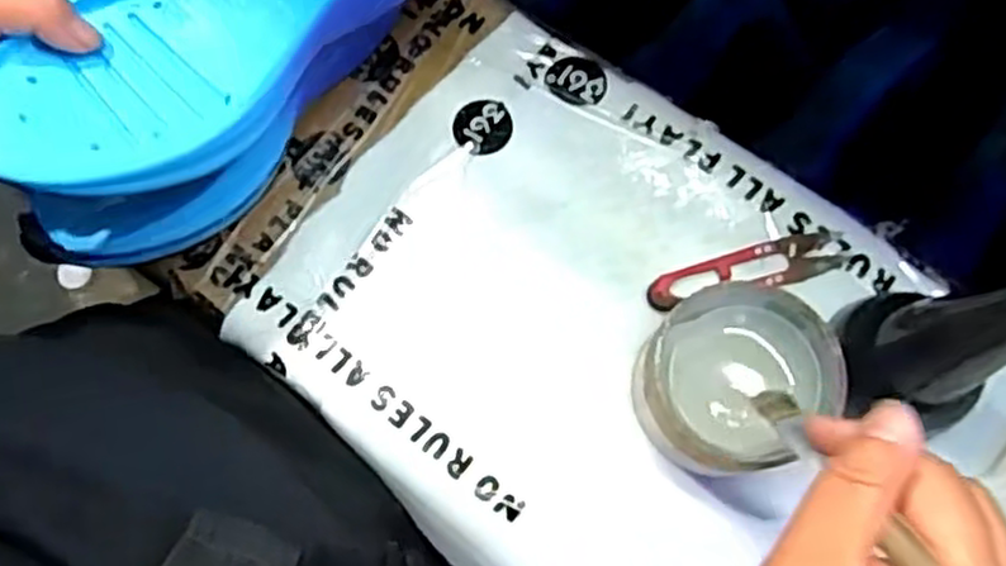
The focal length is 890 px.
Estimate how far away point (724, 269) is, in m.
0.444
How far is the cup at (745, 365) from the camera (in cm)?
41.3
